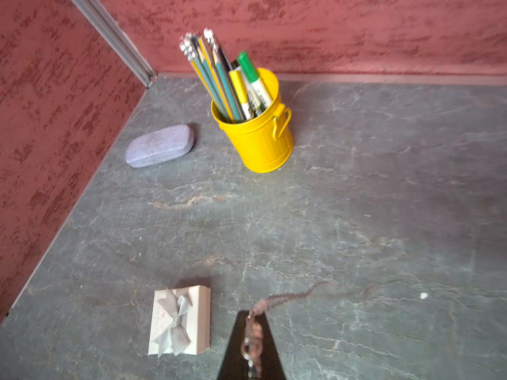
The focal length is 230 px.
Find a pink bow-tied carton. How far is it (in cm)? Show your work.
Pixel: (180, 327)
Edges: (151, 320), (210, 321)
Apparent size = √((210 - 151)² + (321 - 320)²) = 59 px
True size ≈ 8.0 cm
Distance from the camera = focal length · true size / apparent size = 230 · 8.0 / 59 = 31.2 cm
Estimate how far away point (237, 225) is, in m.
0.36
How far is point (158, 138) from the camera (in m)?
0.45
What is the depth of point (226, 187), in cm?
39.5
